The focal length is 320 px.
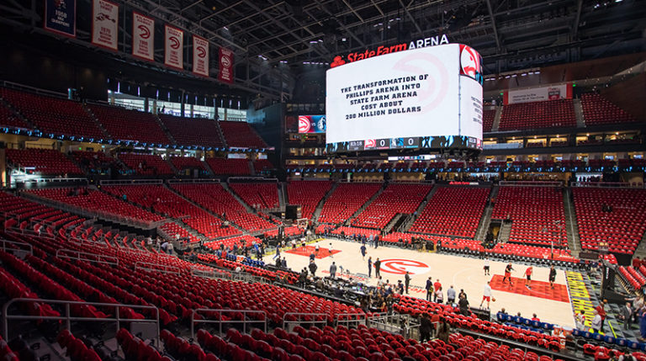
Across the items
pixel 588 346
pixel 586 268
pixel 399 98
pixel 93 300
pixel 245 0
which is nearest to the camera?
pixel 93 300

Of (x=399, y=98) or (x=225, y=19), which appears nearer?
(x=399, y=98)

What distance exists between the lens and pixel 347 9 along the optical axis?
29.9 metres

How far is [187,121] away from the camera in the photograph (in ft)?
152

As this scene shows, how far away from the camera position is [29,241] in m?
11.6

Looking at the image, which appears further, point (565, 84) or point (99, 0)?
point (565, 84)

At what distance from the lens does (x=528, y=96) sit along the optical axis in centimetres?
4141

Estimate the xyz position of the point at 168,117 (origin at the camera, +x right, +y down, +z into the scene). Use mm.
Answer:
(-21369, -8734, 44844)

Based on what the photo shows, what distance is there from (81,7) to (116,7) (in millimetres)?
9892

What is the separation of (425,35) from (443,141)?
23126mm

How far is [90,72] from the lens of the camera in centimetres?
3791

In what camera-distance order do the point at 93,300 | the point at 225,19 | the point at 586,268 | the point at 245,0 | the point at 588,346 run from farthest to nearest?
the point at 225,19 > the point at 245,0 > the point at 586,268 > the point at 588,346 > the point at 93,300

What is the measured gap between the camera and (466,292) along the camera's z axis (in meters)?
17.8

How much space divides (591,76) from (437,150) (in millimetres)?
32487

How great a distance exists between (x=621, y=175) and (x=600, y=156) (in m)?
3.78

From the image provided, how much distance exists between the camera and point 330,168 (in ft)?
162

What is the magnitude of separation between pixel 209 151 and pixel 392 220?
29666mm

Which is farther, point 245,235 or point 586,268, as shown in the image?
point 245,235

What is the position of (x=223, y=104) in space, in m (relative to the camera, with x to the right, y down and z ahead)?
(-16.05, -12.19, 52.16)

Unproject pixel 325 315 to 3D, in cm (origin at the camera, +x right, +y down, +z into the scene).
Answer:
(9, 430, 1034)

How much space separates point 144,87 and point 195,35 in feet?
61.1

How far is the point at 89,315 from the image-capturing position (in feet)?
20.2

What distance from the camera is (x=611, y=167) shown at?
3078 cm
